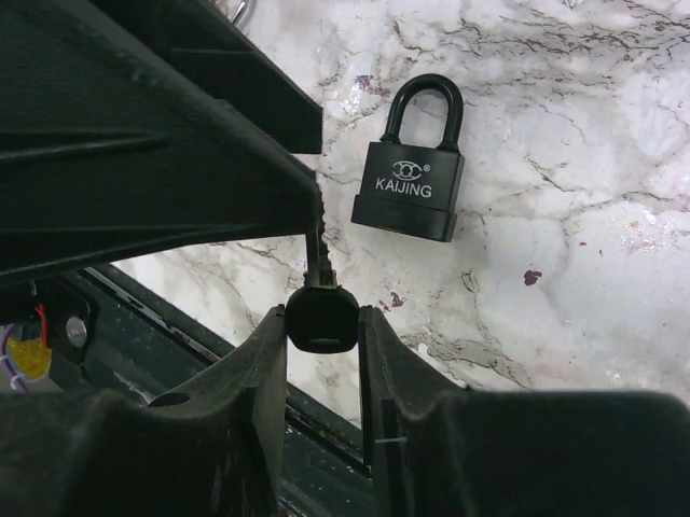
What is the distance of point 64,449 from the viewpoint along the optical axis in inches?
1.28

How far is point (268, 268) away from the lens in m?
0.303

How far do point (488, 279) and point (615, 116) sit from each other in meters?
0.102

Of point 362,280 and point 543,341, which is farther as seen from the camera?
point 362,280

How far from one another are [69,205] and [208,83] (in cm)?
5.7

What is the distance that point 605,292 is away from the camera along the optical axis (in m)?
0.214

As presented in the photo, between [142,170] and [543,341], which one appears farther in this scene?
[543,341]

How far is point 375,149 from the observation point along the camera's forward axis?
235 millimetres

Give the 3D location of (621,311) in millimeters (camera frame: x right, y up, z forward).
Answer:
(138, -25, 211)

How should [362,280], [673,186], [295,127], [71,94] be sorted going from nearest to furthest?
[71,94], [295,127], [673,186], [362,280]

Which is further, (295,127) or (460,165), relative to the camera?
(460,165)

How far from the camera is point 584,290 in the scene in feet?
0.714

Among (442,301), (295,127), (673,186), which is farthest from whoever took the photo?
(442,301)

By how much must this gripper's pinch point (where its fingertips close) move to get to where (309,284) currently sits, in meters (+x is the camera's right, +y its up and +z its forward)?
(-0.007, 0.012, -0.011)

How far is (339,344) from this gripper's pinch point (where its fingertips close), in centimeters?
1.0

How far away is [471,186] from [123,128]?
0.194 metres

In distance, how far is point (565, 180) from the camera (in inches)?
8.52

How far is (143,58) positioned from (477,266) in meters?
0.203

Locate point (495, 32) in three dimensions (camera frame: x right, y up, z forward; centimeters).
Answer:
(7.9, 12.2, 22.4)

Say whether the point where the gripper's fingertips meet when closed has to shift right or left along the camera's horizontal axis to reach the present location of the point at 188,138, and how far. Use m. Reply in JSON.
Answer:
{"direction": "left", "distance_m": 0.025}

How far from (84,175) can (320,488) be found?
289 mm

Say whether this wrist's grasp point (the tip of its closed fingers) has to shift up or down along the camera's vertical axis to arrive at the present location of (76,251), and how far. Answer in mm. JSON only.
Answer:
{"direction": "up", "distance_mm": 22}

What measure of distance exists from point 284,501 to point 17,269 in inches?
11.75

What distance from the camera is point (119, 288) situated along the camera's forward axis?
380mm

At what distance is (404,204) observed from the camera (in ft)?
0.740

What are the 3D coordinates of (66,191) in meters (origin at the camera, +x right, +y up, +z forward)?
(-0.057, 0.014, 0.084)

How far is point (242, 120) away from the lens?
0.086 m
